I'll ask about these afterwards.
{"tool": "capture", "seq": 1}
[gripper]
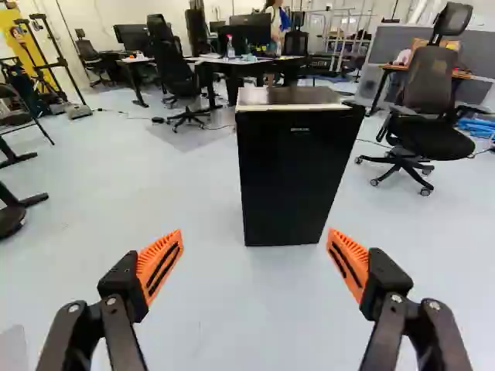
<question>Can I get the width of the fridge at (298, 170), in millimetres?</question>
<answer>446</answer>
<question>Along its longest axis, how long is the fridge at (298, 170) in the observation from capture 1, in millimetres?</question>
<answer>843</answer>
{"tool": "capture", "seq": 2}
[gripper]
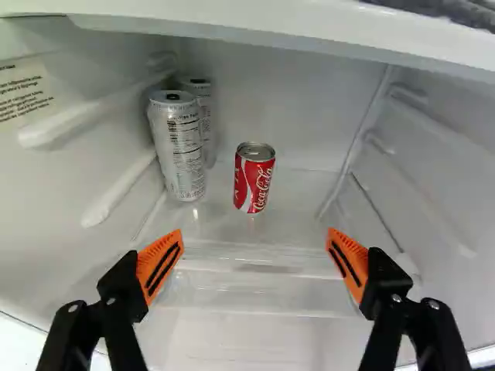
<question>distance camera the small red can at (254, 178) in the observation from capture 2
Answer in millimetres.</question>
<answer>255</answer>
